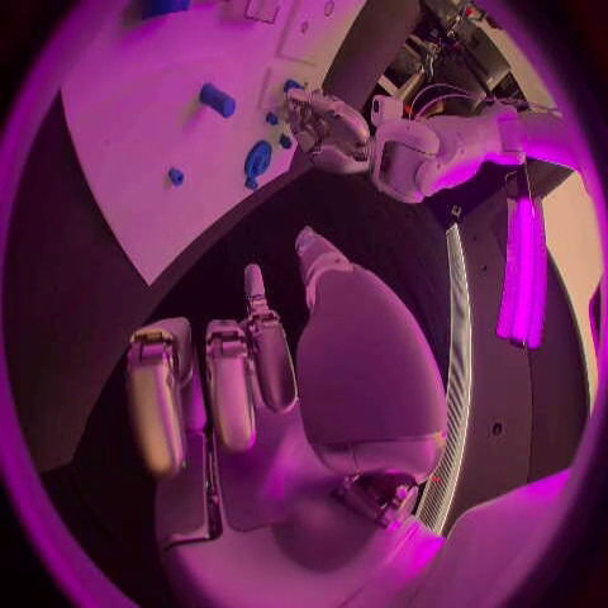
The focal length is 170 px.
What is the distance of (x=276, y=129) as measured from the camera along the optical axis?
0.249 meters

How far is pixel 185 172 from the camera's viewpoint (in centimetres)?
14.9

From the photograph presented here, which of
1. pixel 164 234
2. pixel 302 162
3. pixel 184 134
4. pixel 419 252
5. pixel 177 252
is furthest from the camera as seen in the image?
pixel 419 252

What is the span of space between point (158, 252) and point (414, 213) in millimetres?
2235

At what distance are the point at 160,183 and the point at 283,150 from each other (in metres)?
0.282

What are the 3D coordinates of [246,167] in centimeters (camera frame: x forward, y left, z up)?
(25.3, 9.4, 18.8)

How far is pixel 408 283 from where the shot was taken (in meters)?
1.143

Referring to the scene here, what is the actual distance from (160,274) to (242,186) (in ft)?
0.653

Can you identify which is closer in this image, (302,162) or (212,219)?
(212,219)

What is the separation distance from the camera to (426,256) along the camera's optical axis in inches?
55.77

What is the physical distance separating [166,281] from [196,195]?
151 mm

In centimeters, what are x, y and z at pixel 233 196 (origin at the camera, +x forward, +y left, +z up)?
(28.8, 12.7, 16.3)

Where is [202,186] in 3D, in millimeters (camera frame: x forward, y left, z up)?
(194, 137, 130)

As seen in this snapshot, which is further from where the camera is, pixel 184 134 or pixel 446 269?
pixel 446 269

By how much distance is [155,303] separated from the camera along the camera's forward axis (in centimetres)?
25.4

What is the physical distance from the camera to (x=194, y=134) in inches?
4.88

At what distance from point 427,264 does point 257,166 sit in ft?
5.704

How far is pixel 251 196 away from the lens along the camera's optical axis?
35.4 cm

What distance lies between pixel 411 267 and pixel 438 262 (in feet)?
2.429

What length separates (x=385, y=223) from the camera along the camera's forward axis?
1.252 m

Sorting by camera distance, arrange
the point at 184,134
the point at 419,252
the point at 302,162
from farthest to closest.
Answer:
the point at 419,252
the point at 302,162
the point at 184,134

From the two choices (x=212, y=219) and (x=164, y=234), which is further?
(x=212, y=219)

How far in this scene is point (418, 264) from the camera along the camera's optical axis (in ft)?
4.258
